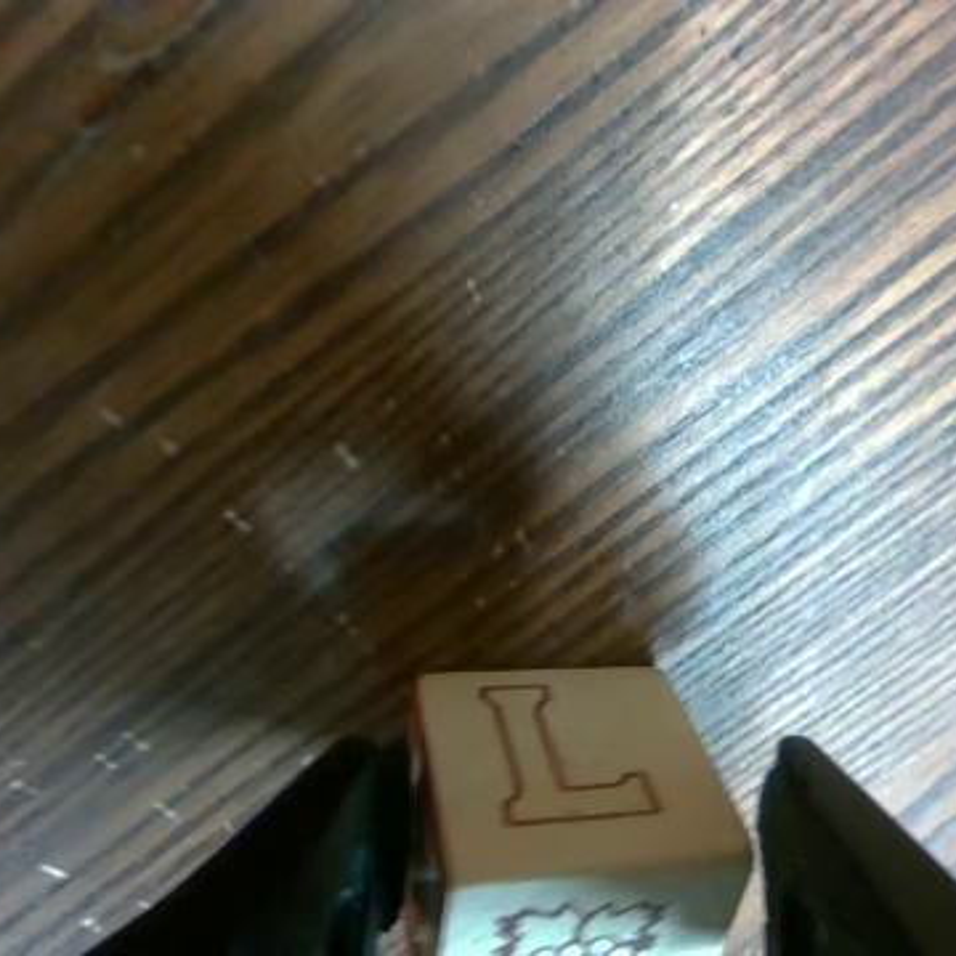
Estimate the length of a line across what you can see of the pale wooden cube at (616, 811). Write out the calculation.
Real span ≈ 3.1 cm
Edge pixels: (426, 817), (734, 808)
Apparent span = √((734 − 426)² + (817 − 808)²) = 308 px
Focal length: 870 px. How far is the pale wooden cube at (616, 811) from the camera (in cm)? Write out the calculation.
Distance = focal length × real span ÷ apparent span = 870 × 3.1 ÷ 308 = 8.8 cm
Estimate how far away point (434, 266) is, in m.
0.079
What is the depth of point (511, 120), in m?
0.074
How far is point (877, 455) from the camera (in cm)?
10.1
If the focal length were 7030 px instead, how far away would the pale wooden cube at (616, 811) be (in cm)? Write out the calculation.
Distance = focal length × real span ÷ apparent span = 7030 × 3.1 ÷ 308 = 70.8 cm
